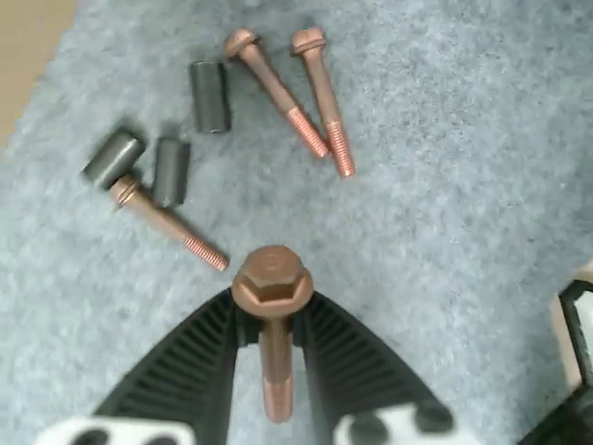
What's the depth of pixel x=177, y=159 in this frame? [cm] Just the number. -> 22
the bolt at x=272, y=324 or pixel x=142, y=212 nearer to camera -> bolt at x=272, y=324
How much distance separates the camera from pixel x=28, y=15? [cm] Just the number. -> 19
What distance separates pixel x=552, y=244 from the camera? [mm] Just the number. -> 234
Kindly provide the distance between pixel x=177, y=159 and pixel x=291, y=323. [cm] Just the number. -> 13
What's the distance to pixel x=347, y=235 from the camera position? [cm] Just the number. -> 24
